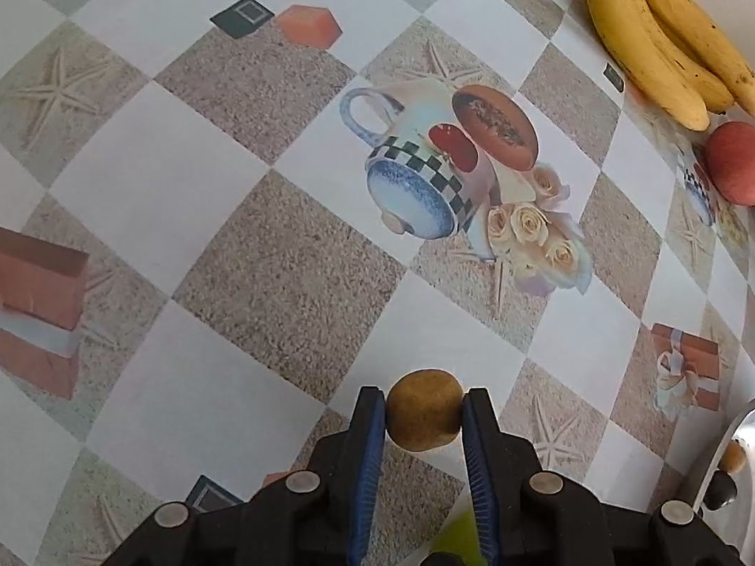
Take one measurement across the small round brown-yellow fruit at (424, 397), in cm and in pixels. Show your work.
Real size: about 2.5 cm
Endpoints: (424, 369), (424, 450)
Size in pixels = 450 - 369 = 81 px
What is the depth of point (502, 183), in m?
0.201
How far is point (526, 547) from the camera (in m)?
0.065
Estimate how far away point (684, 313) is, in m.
0.250
